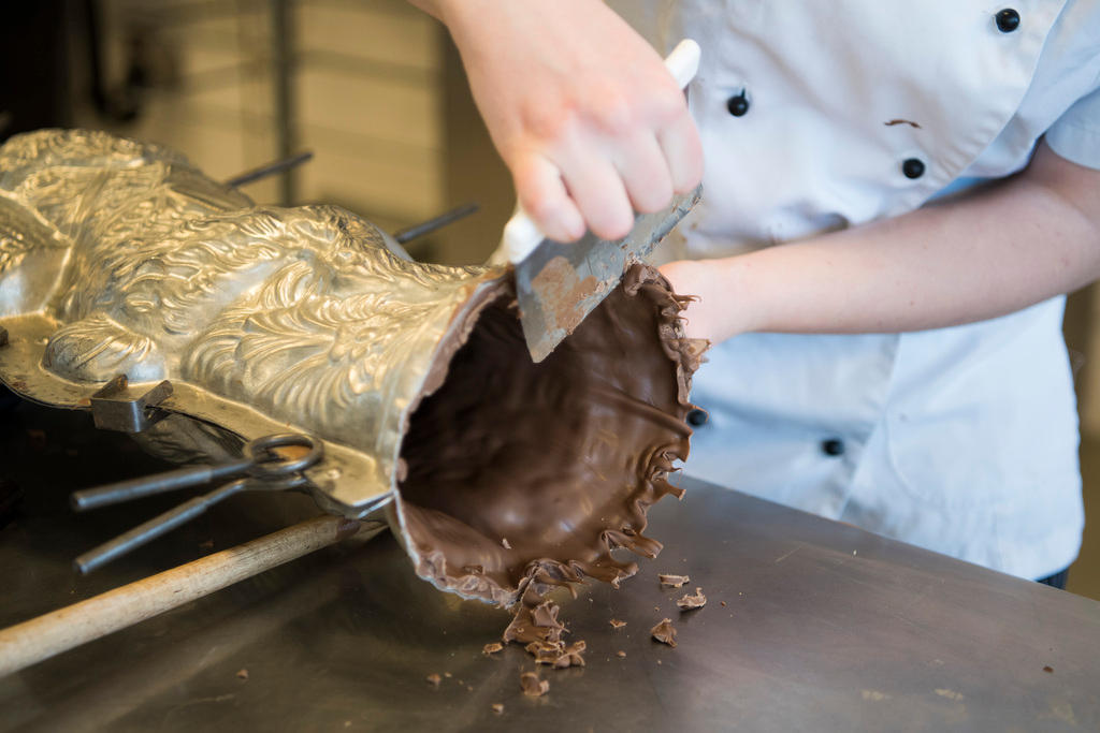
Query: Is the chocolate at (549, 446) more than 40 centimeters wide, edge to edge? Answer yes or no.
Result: no
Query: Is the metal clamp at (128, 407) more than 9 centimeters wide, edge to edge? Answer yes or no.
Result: no
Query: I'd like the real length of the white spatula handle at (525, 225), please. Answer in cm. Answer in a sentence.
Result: At full length, the white spatula handle at (525, 225) measures close to 12.5 centimeters.
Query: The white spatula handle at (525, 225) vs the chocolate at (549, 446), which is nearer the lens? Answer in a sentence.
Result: In this photo, of the white spatula handle at (525, 225) and the chocolate at (549, 446), the one closer to the camera is the white spatula handle.
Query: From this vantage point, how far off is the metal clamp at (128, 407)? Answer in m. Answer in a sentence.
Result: The distance from the camera to the metal clamp at (128, 407) is 0.740 meters.
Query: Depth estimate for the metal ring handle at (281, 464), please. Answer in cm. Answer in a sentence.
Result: From where the picture was taken, the metal ring handle at (281, 464) is about 69.0 centimeters away.
